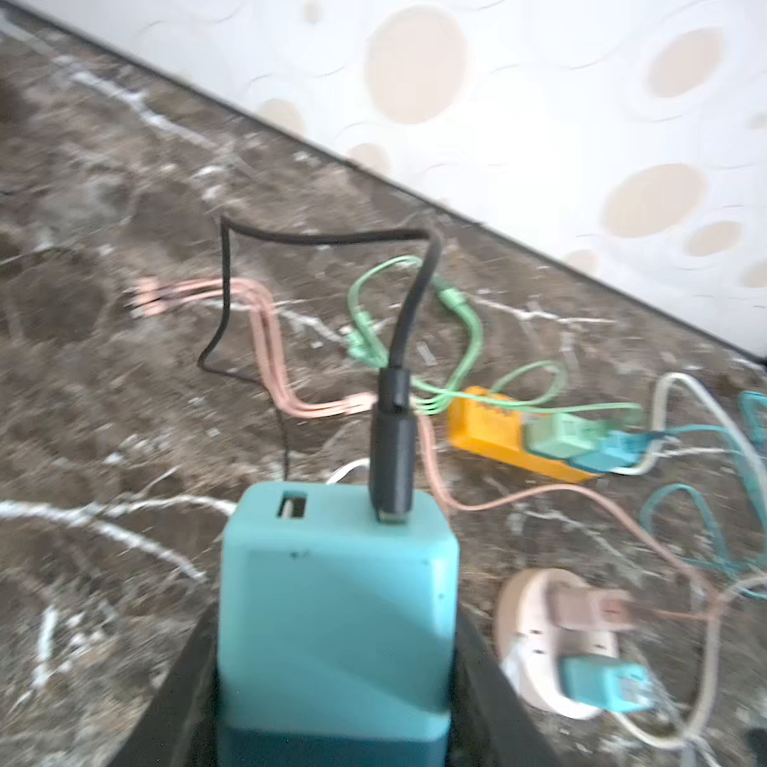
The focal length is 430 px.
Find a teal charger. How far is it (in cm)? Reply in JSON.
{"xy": [340, 587], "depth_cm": 7.2}
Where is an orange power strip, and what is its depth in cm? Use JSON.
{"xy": [485, 429], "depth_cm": 39.0}
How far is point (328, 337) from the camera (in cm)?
40.0
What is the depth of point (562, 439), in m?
0.361
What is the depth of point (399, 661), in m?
0.073
